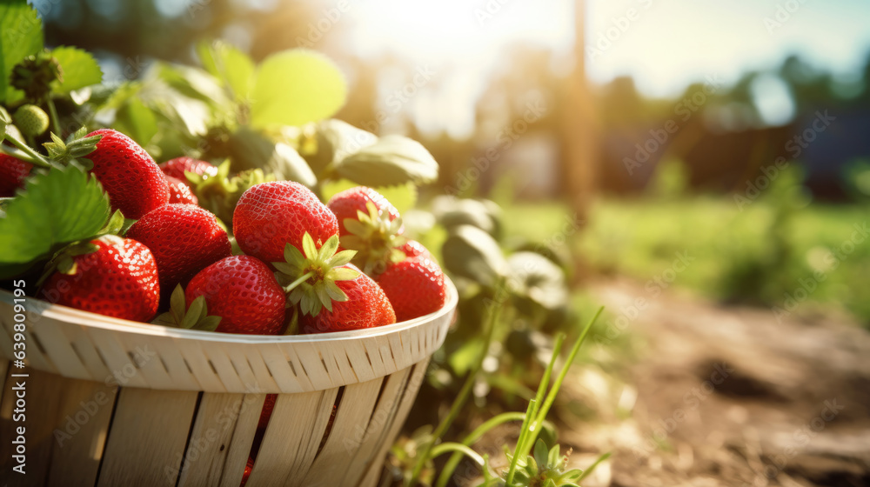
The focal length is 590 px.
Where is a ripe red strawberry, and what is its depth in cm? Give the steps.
Pixel: (331, 289)
Opposite edges: (284, 256), (388, 323)
Apparent size = sqrt((388 - 284)^2 + (323 - 256)^2) = 124 px
Real size: about 3.9 cm
Distance = focal length * real size / apparent size = 590 * 3.9 / 124 = 18.6 cm
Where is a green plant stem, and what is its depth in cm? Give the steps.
Pixel: (551, 396)
Opposite edges: (507, 483), (603, 306)
Apparent size = sqrt((603 - 507)^2 + (483 - 306)^2) = 201 px
Real size: about 6.8 cm
Distance = focal length * real size / apparent size = 590 * 6.8 / 201 = 20.0 cm
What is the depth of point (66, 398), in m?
0.15
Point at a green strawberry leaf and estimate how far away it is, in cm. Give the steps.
Pixel: (390, 163)
Opposite edges: (335, 166), (436, 162)
Apparent size = sqrt((436 - 335)^2 + (166 - 162)^2) = 101 px
Real size: about 4.3 cm
Distance = focal length * real size / apparent size = 590 * 4.3 / 101 = 25.1 cm
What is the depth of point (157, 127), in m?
0.27
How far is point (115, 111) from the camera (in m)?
0.27
